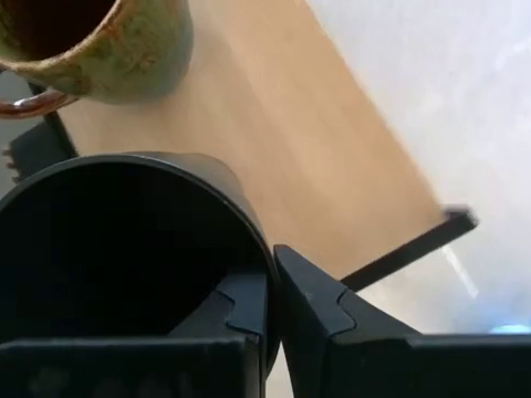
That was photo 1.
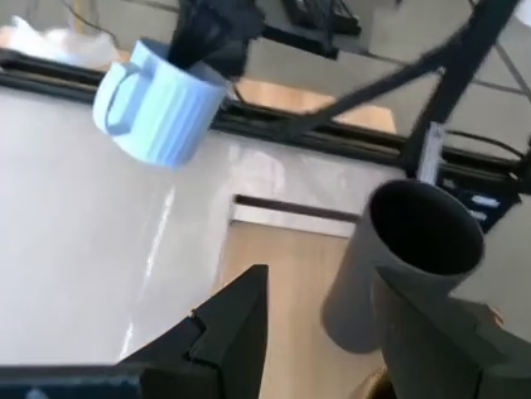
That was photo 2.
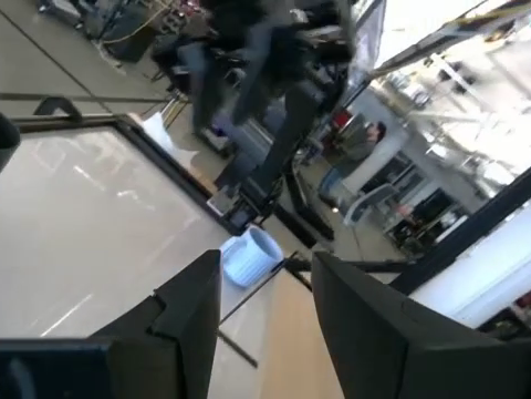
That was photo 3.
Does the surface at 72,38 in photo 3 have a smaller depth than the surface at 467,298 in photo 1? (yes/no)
No.
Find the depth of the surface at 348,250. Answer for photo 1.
9.4in.
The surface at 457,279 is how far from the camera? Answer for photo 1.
14.5in.
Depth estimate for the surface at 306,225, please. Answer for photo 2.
16.7in.
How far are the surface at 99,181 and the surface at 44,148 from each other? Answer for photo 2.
4.5in.
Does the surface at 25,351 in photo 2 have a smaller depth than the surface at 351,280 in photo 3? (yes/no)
No.
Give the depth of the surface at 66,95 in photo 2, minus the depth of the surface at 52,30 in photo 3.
-99.4in.
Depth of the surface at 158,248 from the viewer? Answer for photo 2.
23.1in.
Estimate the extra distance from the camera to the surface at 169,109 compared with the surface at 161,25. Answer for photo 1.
3.3in.
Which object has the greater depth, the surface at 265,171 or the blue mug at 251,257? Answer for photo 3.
The surface at 265,171.
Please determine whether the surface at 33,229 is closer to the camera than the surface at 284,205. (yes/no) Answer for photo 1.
Yes.
